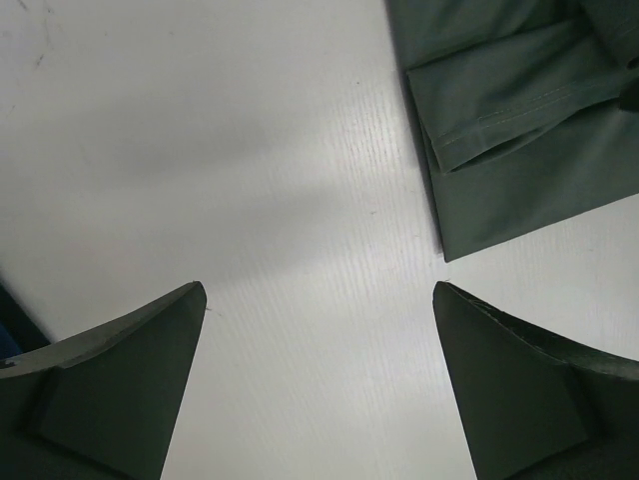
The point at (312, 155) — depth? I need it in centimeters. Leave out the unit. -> 25
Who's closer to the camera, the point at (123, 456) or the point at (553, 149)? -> point at (123, 456)
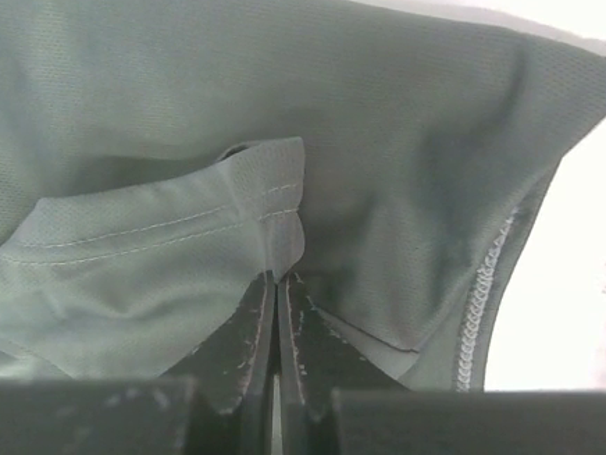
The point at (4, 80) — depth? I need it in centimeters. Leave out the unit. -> 17
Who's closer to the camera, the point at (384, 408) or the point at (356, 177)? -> point at (384, 408)
